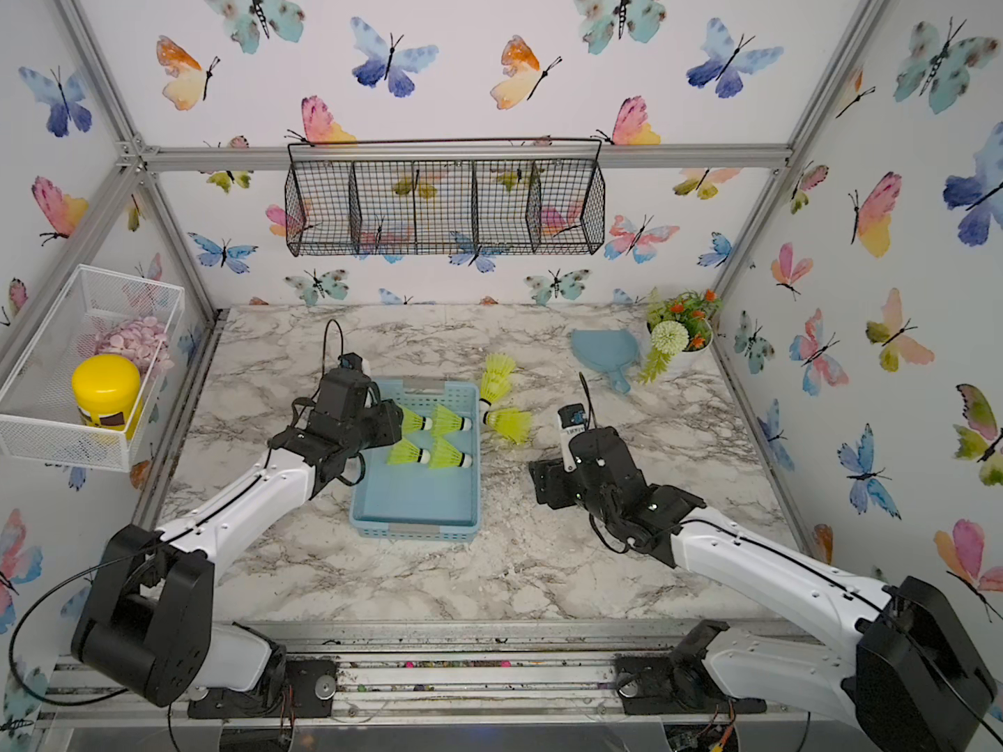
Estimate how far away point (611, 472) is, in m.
0.63
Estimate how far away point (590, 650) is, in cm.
80.7
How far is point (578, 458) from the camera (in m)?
0.65
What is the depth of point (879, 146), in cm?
92.3
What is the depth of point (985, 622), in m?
0.63
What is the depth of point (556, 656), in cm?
79.2
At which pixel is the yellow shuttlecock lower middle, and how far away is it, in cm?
(442, 454), 95.8 cm
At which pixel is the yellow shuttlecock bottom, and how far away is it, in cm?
(444, 421), 100.5 cm
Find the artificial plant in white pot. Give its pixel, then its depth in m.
(679, 325), 0.989 m
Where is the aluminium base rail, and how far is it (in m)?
(515, 671), 0.768 m
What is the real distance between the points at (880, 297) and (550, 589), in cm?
66.3
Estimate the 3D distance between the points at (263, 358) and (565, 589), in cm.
76.2
